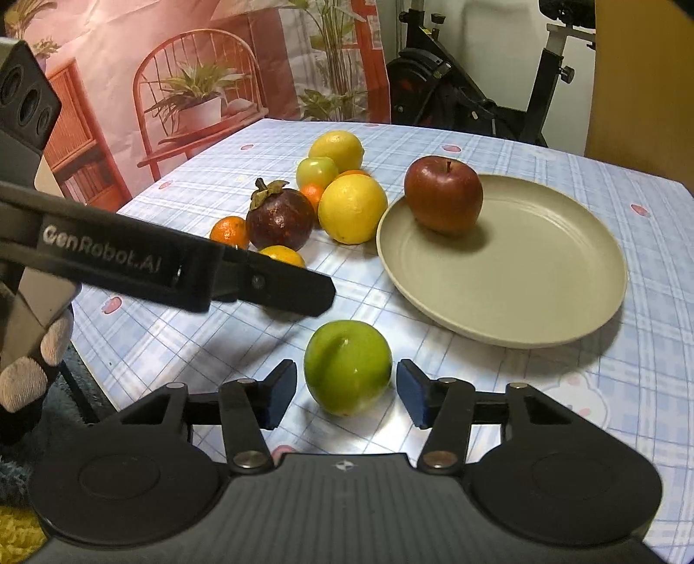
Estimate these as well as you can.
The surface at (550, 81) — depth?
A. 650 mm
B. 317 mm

A. 650 mm

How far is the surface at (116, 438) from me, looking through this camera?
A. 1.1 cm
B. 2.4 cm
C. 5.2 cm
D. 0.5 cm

C. 5.2 cm

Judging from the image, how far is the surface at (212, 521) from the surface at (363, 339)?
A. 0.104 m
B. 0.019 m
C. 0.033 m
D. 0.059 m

A. 0.104 m

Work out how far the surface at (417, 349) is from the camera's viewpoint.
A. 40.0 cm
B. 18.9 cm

B. 18.9 cm

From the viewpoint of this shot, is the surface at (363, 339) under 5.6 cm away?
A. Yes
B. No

B. No

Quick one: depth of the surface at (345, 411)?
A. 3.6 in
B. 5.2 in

B. 5.2 in

